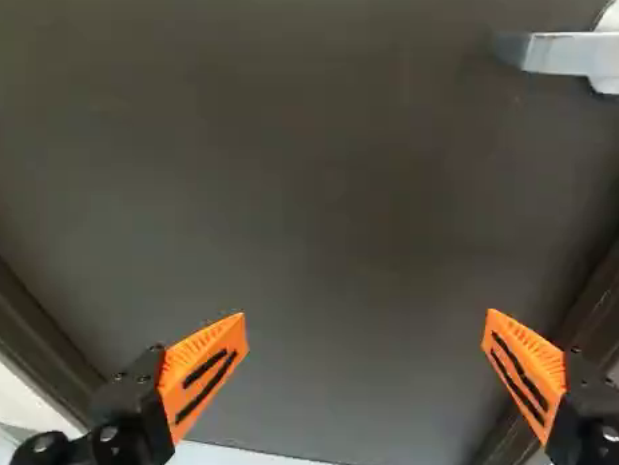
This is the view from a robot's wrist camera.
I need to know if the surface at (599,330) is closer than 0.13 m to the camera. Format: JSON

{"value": false}

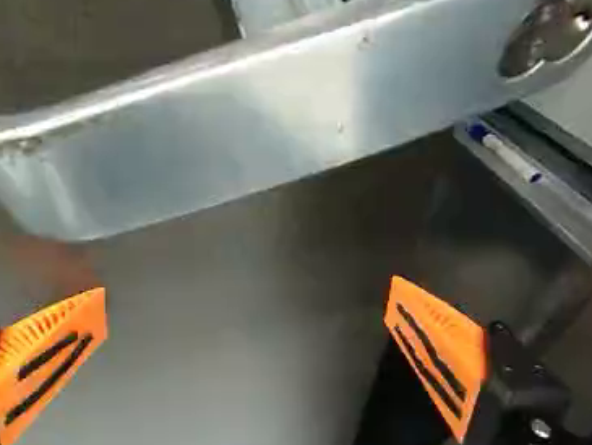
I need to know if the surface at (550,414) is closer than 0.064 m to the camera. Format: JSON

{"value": false}

